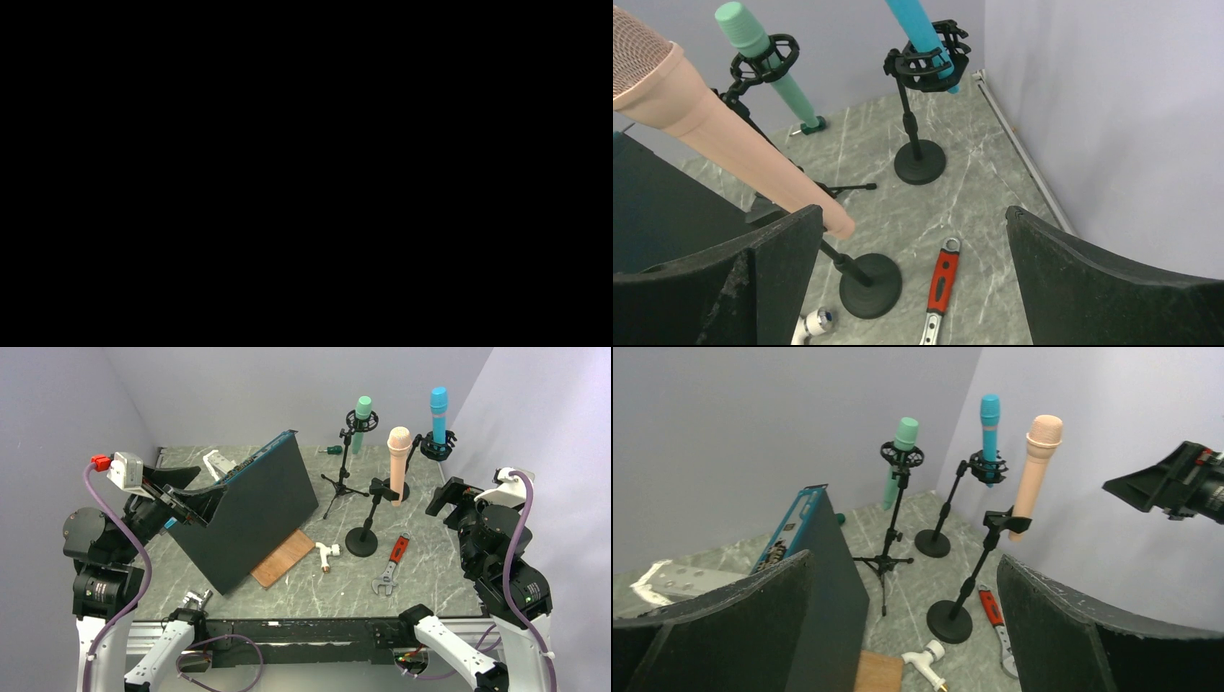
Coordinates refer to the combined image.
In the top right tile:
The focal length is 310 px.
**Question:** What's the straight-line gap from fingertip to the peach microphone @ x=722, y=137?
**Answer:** Around 5.3 in to the peach microphone @ x=722, y=137.

